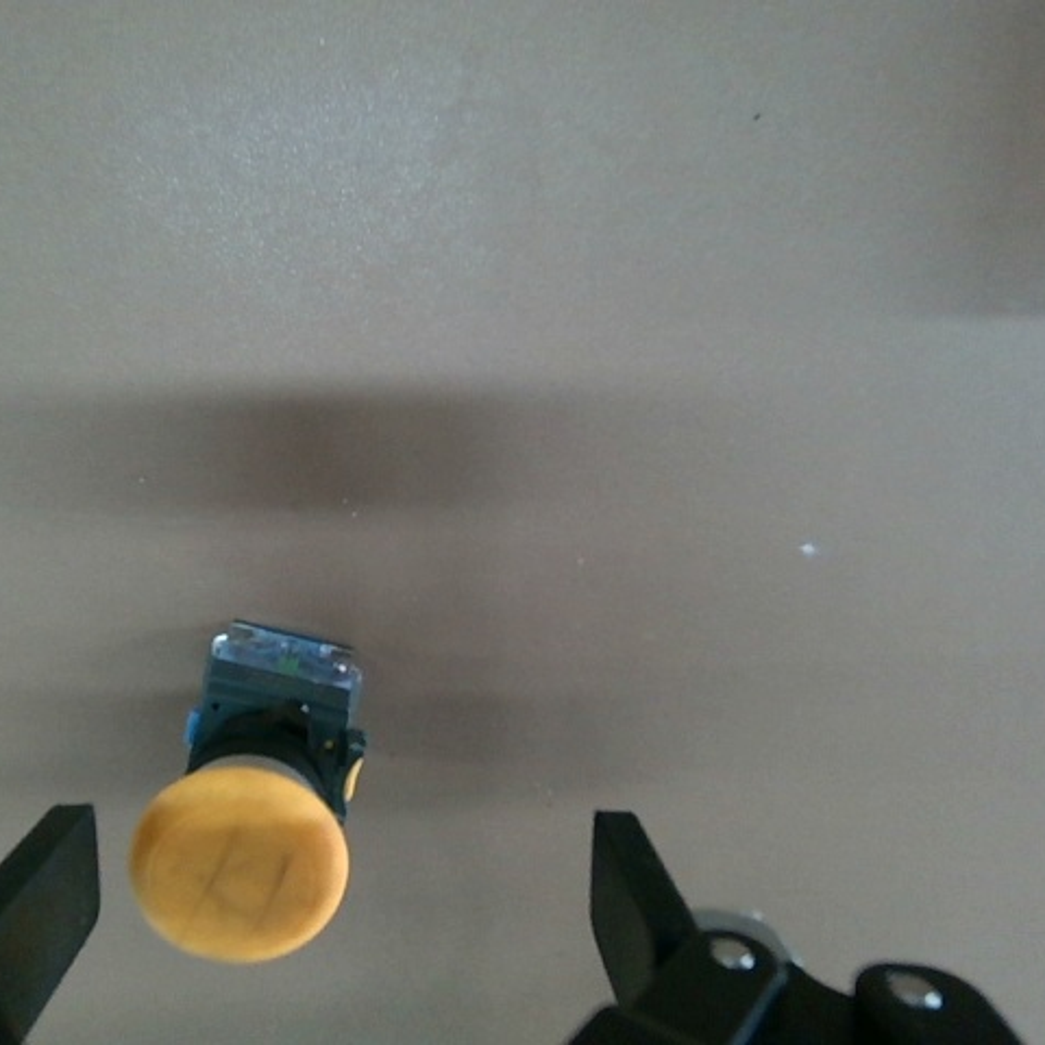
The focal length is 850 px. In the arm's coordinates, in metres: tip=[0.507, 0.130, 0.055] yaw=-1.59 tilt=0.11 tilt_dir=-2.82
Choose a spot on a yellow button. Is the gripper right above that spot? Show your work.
Yellow button: pixel (240, 858)
Going straight down, the gripper lands at: (352, 832)
Error right in the picture ≈ -0.018 m
Error up in the picture ≈ 0.008 m (as if seen from straight overhead; perspective puts the point's pixel below the landing spot)
Picture right, in the arm's axes = (cos(yaw), sin(yaw)) = (cos(-1.59), sin(-1.59)) = (-0.019, -1.000)
Picture up, in the arm's axes = (-sin(yaw), cos(yaw)) = (1.000, -0.019)
Move = error right · picture right + error up · picture up = -0.018 · (-0.019, -1.000) + 0.008 · (1.000, -0.019) = (0.008, 0.018) m
New position = tip + move = (0.507, 0.130) + (0.008, 0.018) = (0.515, 0.148) m
Length of the move = √(0.008² + 0.018²) = 0.01970 m
Lined up (within 0.02 m)? 0.01970 < 0.02, so yes
